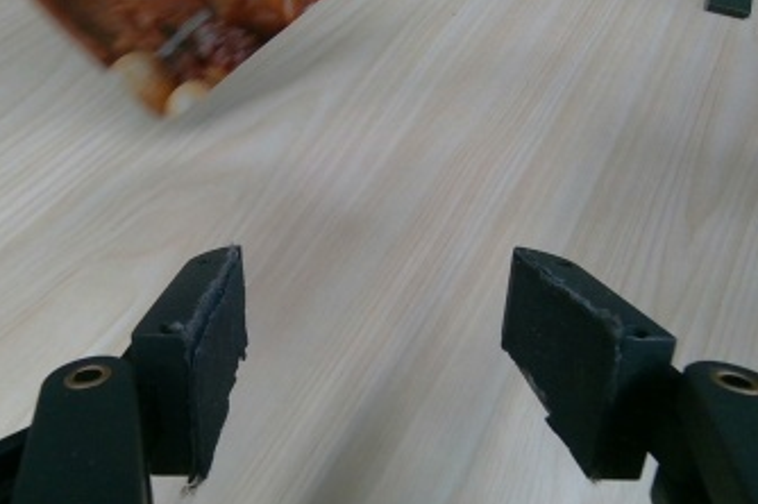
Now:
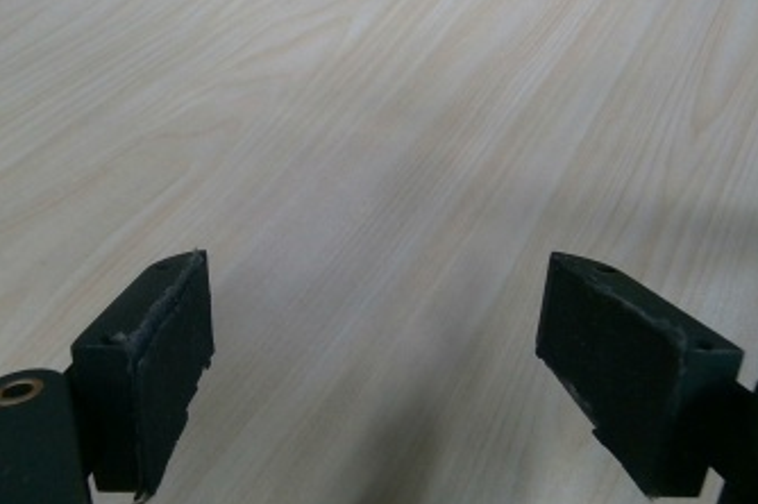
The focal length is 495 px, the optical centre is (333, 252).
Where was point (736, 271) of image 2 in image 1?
hidden
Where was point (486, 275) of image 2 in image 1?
[460, 427]
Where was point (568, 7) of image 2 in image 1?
[553, 73]
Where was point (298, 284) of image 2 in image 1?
[253, 445]
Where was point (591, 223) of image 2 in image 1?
hidden
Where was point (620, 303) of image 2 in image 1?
on the gripper
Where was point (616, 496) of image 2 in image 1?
out of view
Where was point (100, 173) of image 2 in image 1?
[41, 304]
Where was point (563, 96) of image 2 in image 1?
[547, 188]
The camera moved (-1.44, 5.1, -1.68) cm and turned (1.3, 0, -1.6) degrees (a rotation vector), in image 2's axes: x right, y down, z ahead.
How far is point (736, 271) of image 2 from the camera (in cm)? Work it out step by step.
In image 1: hidden, so can't triangulate
Estimated depth ≈ 17.0 cm
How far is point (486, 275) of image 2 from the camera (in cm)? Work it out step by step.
In image 1: (460, 427)
Lens distortion: small
With the camera's turn undone = (460, 427) rotated by (-1.3, 0, 1.6) degrees = (456, 443)
Parallax in y = 443 − 275 = 168 px
Pixels from centre = 443 − 252 = 191 px
Depth = (focal length × move down − pixels from centre × move ahead) ÷ parallax = (495 × 5.1 − 191 × (-1.68)) ÷ 168 = (2524.5 − (-320.88)) ÷ 168 = 2845.38 ÷ 168 = 16.9 cm
